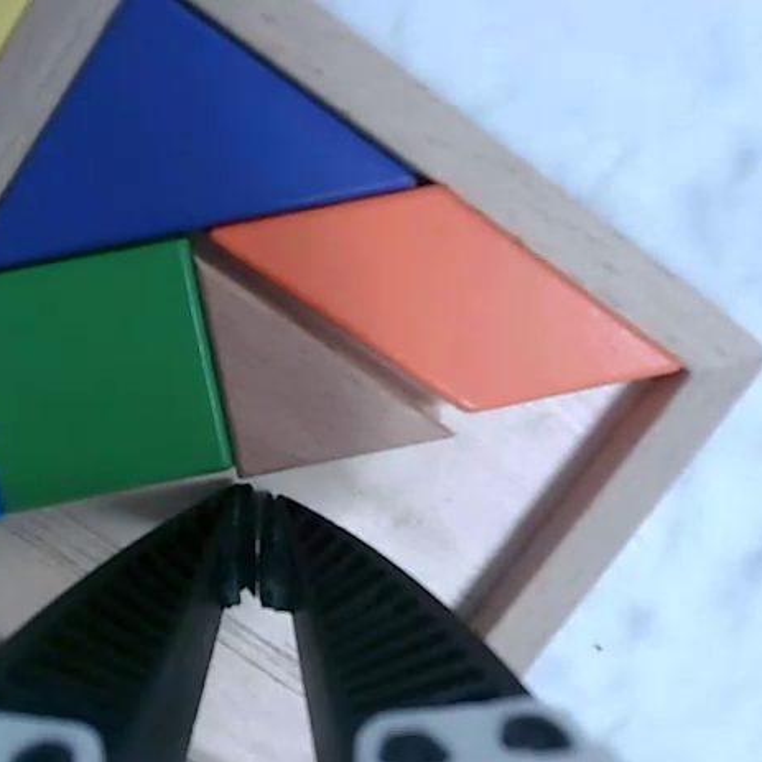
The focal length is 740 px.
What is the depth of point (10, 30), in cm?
10.3
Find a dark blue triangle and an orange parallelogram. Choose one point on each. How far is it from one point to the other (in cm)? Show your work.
Dark blue triangle: at (181, 140), depth ≈ 10.7 cm
Orange parallelogram: at (436, 295), depth ≈ 11.3 cm
Difference in the image plane ≈ 4.3 cm
Depth difference = 11.3 - 10.7 = 0.6 cm
Total distance = √(difference in the image plane² + depth difference²) = √(4.3² + 0.6²) = 4.3 cm
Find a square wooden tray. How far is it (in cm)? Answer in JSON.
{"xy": [601, 455], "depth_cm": 12.6}
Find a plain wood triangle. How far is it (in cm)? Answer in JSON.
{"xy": [298, 395], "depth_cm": 11.3}
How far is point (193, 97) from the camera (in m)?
0.106
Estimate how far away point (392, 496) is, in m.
0.126
